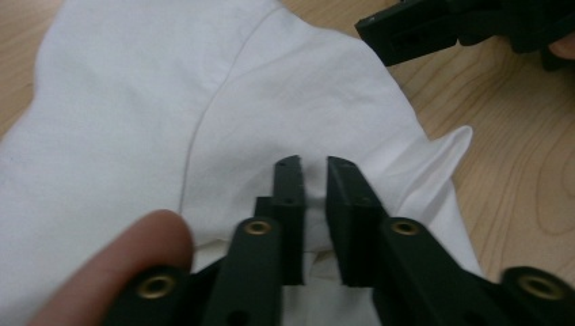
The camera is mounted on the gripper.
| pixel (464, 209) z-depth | 11.8 cm. |
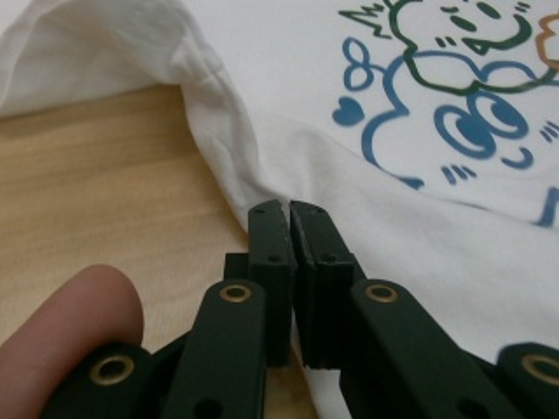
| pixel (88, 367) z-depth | 5.2 cm. |
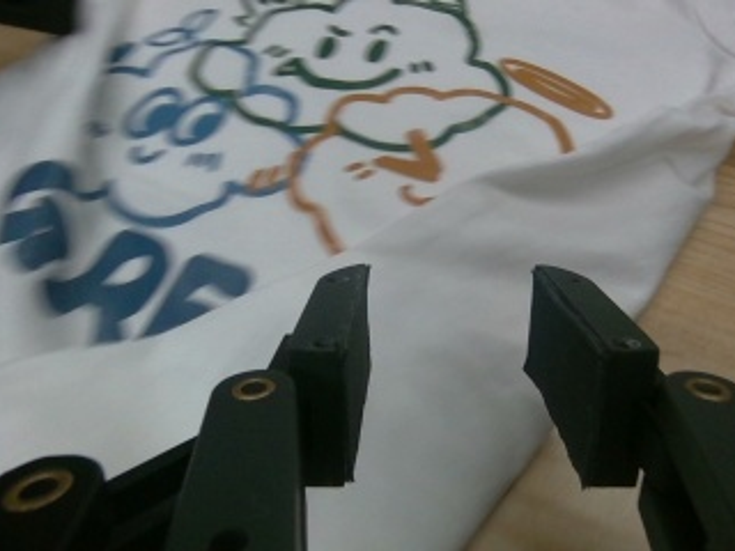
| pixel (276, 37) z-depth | 20.5 cm. |
